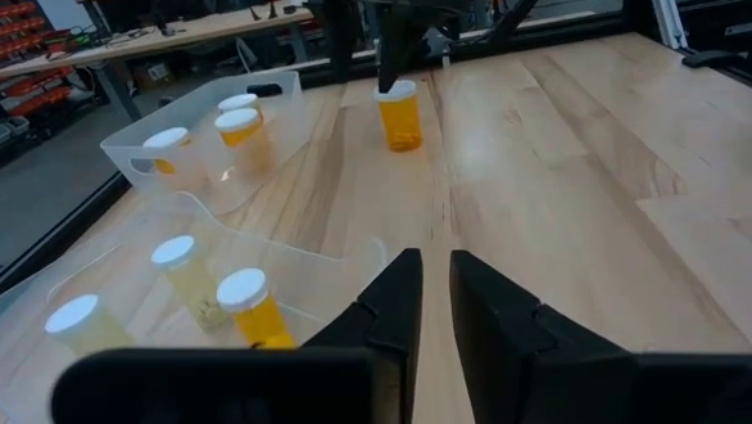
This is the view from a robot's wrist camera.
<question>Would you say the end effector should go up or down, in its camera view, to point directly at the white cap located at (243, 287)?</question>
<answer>In the camera picture, the vertical way to aim at the white cap located at (243, 287) is down.</answer>
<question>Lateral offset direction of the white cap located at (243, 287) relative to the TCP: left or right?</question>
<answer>Relative to my fingers, the white cap located at (243, 287) is on my left.</answer>
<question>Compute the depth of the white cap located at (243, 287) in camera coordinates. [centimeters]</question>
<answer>The depth of the white cap located at (243, 287) is 22.1 cm.</answer>
